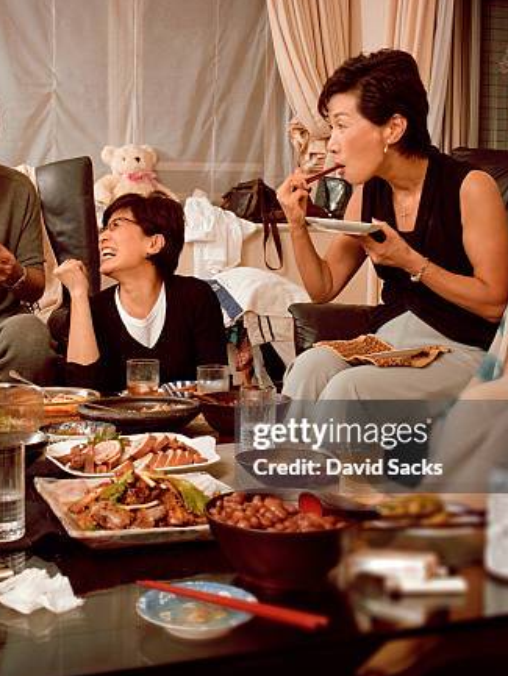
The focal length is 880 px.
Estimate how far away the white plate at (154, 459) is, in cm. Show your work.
Edge pixels: (48, 460), (217, 449)
Real size ≈ 21.0 cm
Size in pixels = sqrt((217 - 48)^2 + (460 - 449)^2) = 169 px
Distance = focal length * real size / size in pixels = 880 * 21.0 / 169 = 109.3 cm
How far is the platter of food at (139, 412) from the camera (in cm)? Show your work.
Edge pixels: (78, 415), (198, 415)
Real size ≈ 17.0 cm
Size in pixels = 198 - 78 = 120 px
Distance = focal length * real size / size in pixels = 880 * 17.0 / 120 = 124.7 cm
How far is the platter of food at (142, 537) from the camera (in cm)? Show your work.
Edge pixels: (38, 493), (227, 488)
Real size ≈ 17.9 cm
Size in pixels = sqrt((227 - 38)^2 + (493 - 488)^2) = 189 px
Distance = focal length * real size / size in pixels = 880 * 17.9 / 189 = 83.3 cm
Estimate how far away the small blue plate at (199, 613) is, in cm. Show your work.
Edge pixels: (136, 601), (254, 600)
Real size ≈ 8.1 cm
Size in pixels = sqrt((254 - 136)^2 + (601 - 600)^2) = 118 px
Distance = focal length * real size / size in pixels = 880 * 8.1 / 118 = 60.4 cm
